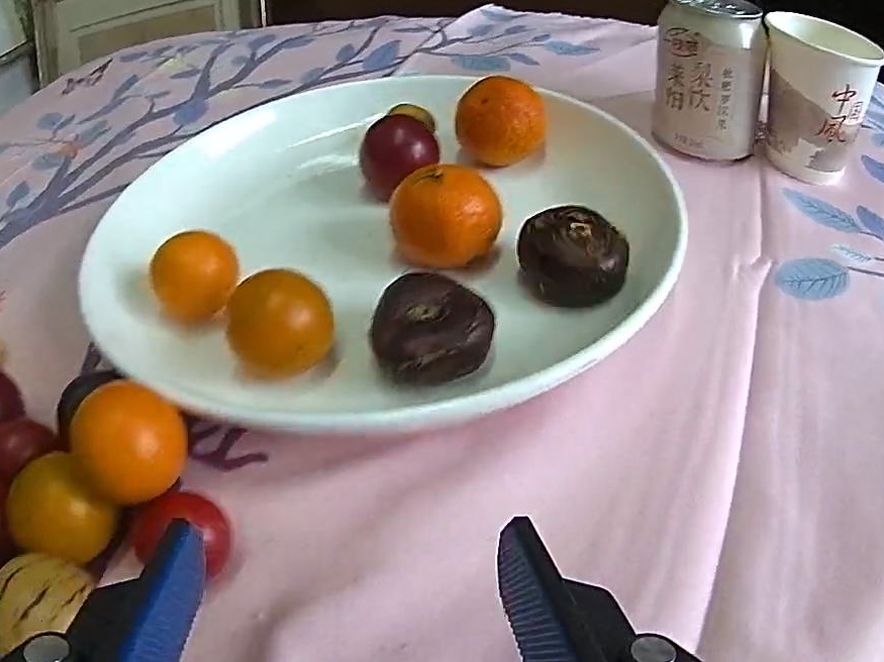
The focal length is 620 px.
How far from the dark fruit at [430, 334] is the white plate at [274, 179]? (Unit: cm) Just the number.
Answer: 17
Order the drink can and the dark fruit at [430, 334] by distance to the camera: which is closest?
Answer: dark fruit
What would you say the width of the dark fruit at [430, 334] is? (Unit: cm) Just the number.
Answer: 4
